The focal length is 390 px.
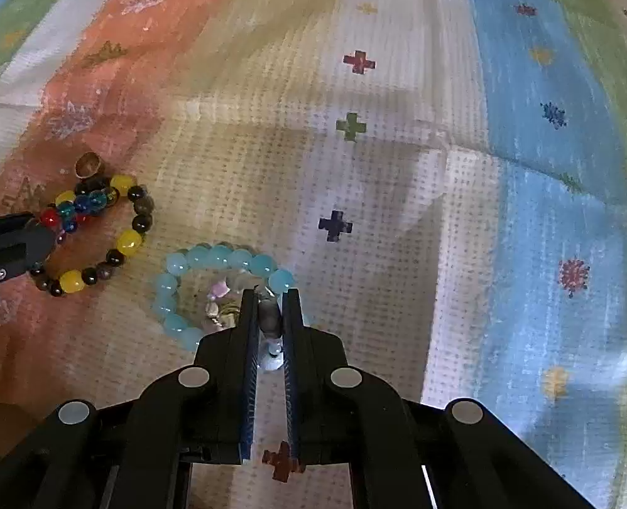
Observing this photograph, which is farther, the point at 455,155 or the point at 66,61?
the point at 66,61

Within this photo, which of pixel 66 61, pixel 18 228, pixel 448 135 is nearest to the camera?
pixel 18 228

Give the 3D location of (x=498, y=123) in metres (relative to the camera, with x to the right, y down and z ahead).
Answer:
(0.116, -0.077, 0.209)

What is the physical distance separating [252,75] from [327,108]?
0.177ft

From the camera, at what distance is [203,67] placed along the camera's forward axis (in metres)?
0.222

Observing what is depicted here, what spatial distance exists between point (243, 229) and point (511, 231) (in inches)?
5.48

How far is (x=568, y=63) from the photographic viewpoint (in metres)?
0.234

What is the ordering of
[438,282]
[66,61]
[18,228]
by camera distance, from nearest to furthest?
[18,228] → [438,282] → [66,61]

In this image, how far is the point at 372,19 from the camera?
0.774 ft

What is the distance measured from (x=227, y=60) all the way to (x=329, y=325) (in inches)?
6.94

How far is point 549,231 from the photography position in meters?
0.186

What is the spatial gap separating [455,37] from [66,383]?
0.329 meters

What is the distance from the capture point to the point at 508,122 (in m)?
0.210

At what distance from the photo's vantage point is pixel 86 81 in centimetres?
22.3

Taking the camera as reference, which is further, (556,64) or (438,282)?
(556,64)

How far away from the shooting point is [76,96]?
0.219 meters

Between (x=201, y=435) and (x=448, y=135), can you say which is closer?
(x=201, y=435)

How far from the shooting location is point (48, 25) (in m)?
0.244

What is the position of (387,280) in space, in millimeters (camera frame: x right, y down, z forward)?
(35, 12, 181)

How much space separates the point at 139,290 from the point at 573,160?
27.0 cm

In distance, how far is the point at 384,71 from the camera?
8.62 inches

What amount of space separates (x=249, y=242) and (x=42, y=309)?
0.125 m

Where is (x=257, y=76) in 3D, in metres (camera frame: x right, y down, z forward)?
(-0.033, -0.108, 0.217)
